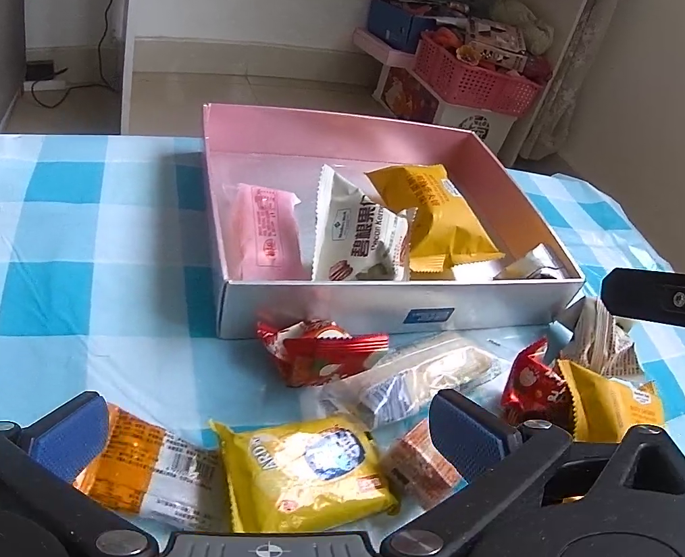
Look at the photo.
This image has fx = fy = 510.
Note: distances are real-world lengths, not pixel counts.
As the crow flies, the point at (665,301) to the point at (234,5) is 125 cm.
The depth of the point at (669,61) is 87 cm.
Weighing the point at (213,134) against the point at (82,129) for camera distance, the nearer is the point at (213,134).
The segment joining the point at (509,3) and the point at (669,61) has a length of 43 cm.
Of the point at (509,3) and the point at (384,453), the one with the larger depth is the point at (509,3).
Between the point at (665,301) and the point at (234,5), the one closer to the camera is the point at (665,301).
